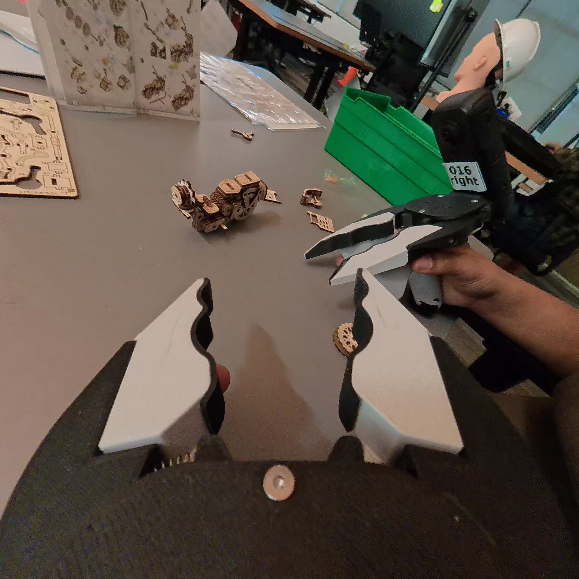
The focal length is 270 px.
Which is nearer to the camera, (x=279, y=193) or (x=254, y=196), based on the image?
(x=254, y=196)

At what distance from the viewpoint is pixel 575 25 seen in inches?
169.80

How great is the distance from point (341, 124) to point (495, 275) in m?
0.380

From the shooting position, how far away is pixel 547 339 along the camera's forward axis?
301 millimetres

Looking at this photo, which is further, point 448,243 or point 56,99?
point 56,99

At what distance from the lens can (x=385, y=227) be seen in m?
0.276

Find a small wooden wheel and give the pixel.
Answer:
(345, 338)

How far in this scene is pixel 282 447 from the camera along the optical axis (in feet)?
0.540

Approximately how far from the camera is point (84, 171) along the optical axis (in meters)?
0.246

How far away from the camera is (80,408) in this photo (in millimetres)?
65

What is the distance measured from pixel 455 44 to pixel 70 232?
1.419 m

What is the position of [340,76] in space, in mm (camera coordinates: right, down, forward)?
(875, -3649, 4764)

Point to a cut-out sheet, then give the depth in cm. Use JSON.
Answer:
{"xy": [10, 144], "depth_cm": 22.7}

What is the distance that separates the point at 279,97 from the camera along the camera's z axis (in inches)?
25.27

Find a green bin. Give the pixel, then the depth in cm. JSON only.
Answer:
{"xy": [384, 155], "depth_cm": 47.8}

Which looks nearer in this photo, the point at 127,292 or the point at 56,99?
the point at 127,292

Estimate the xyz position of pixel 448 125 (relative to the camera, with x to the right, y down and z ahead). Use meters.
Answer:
(0.131, -0.135, 0.230)

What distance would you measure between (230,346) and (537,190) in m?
1.931

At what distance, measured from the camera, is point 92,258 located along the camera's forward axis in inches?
7.67

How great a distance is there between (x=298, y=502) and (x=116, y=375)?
59mm
